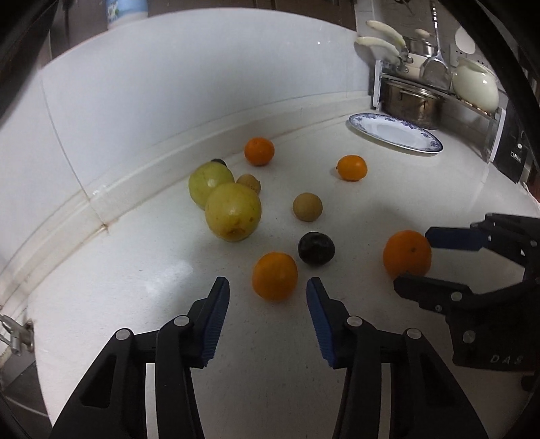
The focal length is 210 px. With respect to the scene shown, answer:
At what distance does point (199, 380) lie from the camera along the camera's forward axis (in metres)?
0.101

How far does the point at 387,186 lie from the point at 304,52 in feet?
0.964

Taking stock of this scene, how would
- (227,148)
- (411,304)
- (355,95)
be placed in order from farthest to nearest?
(355,95) > (227,148) > (411,304)

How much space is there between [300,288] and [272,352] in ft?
0.163

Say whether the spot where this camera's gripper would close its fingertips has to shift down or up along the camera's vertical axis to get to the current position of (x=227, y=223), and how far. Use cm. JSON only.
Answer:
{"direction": "up", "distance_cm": 3.8}

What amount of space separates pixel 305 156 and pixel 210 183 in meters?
0.157

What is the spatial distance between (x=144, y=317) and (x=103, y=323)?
5.0cm

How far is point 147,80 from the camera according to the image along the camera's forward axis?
0.560 ft

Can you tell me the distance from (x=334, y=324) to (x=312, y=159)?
243 mm

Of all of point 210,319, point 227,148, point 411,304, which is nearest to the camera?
point 210,319

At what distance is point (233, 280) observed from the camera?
6.05 inches

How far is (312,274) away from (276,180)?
0.130 metres

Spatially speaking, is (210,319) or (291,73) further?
(291,73)

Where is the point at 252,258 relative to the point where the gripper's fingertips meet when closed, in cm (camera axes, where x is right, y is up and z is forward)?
(-1.2, 1.0, 3.6)

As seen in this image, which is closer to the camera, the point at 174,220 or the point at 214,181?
the point at 214,181

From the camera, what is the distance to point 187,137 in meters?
0.252

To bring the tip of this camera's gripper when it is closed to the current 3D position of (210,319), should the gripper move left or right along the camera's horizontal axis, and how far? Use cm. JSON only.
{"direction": "left", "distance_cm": 2.4}

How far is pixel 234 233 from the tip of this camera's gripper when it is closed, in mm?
49

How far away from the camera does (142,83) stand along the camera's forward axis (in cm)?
16.8

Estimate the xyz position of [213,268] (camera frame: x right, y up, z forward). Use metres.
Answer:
(-0.044, -0.033, 0.163)

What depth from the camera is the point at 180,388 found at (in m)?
0.042

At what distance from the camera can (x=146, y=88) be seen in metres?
0.177

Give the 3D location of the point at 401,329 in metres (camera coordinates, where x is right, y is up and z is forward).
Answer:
(0.092, -0.070, 0.109)

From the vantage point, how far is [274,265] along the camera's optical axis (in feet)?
0.424

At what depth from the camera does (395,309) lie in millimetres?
121

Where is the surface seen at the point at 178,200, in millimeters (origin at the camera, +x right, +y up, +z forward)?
(-108, 33, 234)

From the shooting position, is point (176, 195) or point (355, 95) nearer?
point (176, 195)
